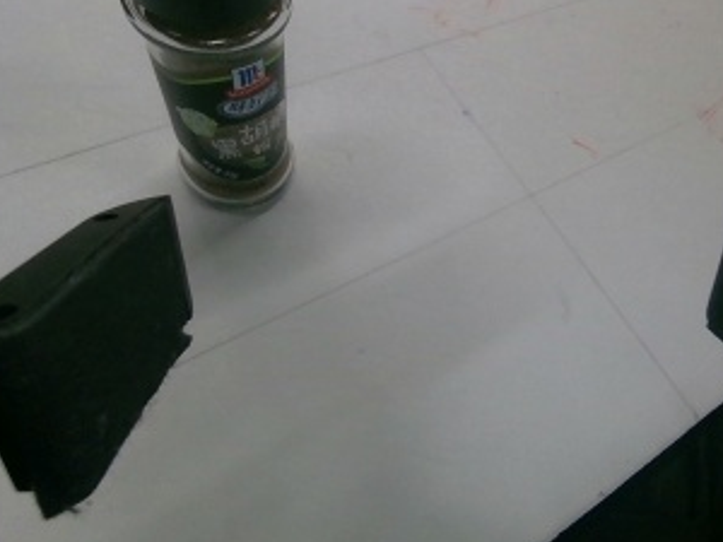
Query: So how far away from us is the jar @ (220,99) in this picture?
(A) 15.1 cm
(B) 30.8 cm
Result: (A)
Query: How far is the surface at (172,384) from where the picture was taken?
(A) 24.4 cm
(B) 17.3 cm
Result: (B)
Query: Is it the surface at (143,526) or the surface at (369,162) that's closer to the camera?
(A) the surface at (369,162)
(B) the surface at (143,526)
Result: (B)
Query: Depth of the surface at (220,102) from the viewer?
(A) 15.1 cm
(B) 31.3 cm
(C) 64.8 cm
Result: (A)
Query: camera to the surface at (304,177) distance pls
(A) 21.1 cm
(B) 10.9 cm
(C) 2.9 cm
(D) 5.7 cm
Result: (A)
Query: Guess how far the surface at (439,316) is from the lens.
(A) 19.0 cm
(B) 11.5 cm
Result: (A)
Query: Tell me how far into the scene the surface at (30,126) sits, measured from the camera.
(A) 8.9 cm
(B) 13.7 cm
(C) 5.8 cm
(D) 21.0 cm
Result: (D)
